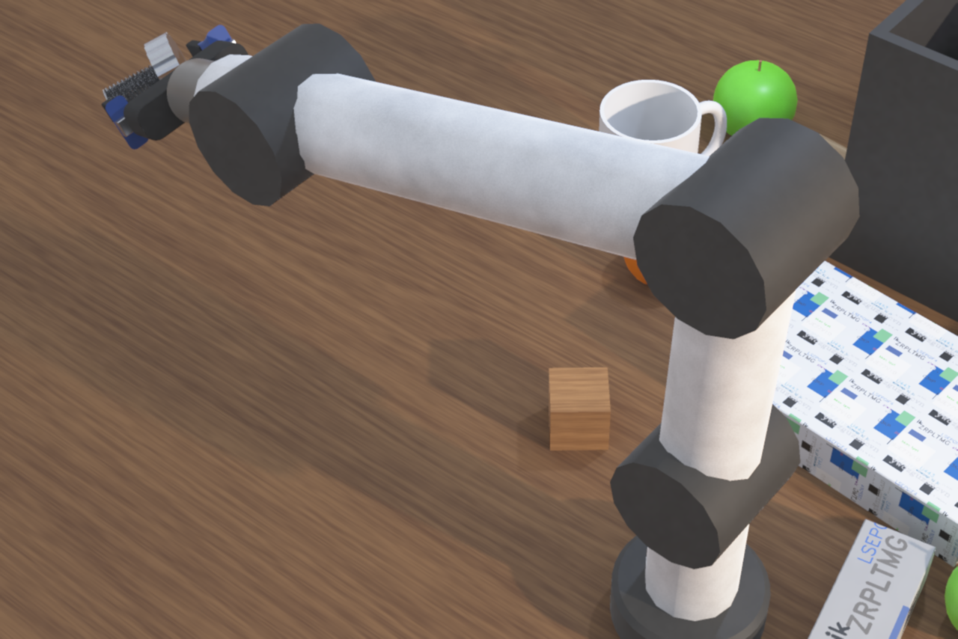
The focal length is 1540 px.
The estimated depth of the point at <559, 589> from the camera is 103.9 cm.
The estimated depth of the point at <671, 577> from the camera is 95.5 cm.
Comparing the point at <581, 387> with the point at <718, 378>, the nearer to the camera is the point at <718, 378>.
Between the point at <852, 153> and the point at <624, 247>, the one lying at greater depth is the point at <852, 153>.
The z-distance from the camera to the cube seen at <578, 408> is 109.4 cm.
